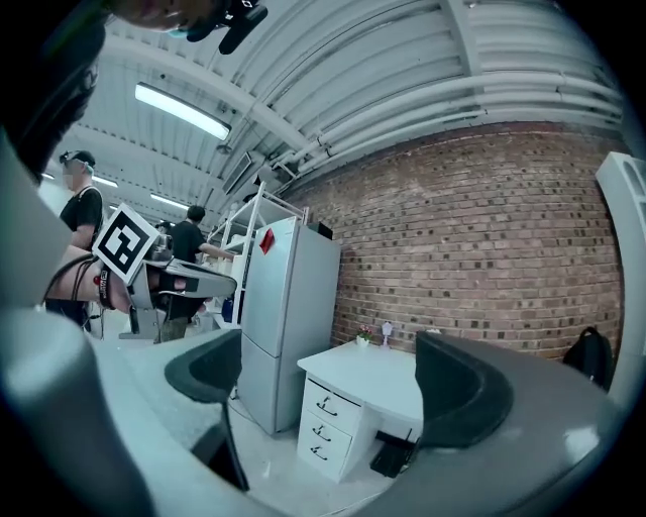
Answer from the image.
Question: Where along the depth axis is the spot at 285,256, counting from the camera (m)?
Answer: Depth: 0.90 m.

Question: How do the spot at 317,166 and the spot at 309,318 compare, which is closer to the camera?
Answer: Looks like the spot at 309,318.

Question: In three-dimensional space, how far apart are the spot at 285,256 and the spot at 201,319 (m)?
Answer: ~1.91 m

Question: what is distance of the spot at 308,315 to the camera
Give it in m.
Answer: About 1.00 m from the camera.

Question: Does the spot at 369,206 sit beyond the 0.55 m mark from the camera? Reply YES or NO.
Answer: YES

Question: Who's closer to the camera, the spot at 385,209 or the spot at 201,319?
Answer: The spot at 385,209.

